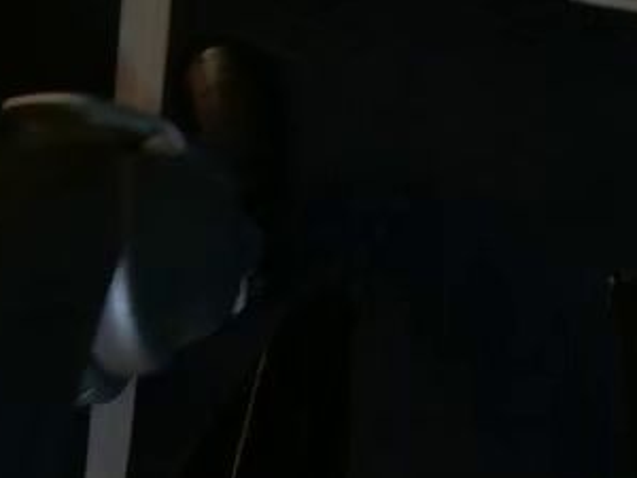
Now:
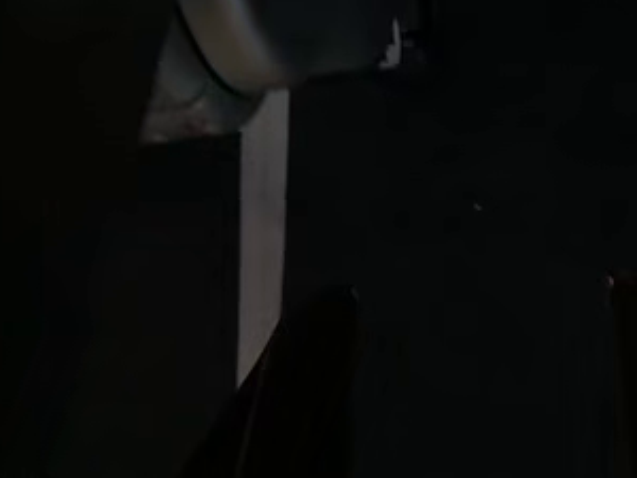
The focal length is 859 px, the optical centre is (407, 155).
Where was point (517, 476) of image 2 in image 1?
out of view
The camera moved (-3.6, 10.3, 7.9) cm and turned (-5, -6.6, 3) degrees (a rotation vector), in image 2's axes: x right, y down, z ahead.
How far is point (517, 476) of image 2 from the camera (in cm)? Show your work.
Same point in image 1: out of view, so can't triangulate
Estimated depth ~ 66.2 cm
